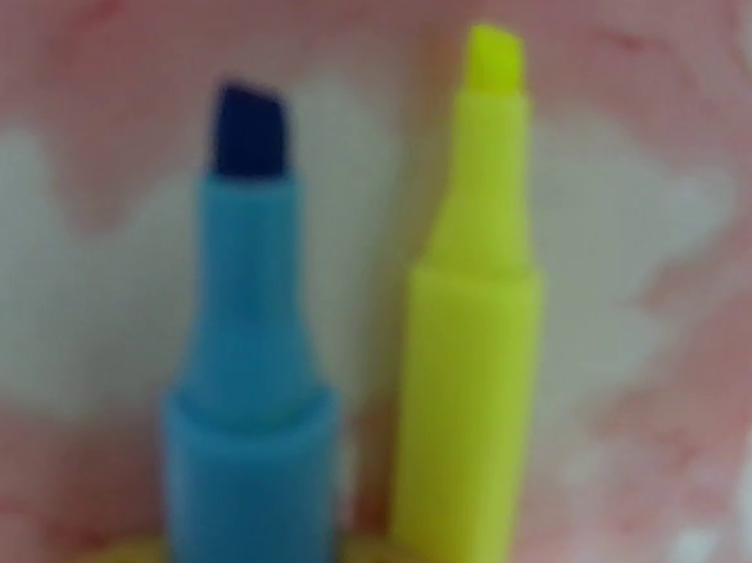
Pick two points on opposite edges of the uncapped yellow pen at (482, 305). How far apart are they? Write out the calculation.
Real size ≈ 1.5 cm
Opposite edges: (406, 299), (542, 310)
Apparent size = sqrt((542 - 406)^2 + (310 - 299)^2) = 136 px
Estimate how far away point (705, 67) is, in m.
0.105
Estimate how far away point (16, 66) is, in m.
0.083
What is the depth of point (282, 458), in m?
0.062
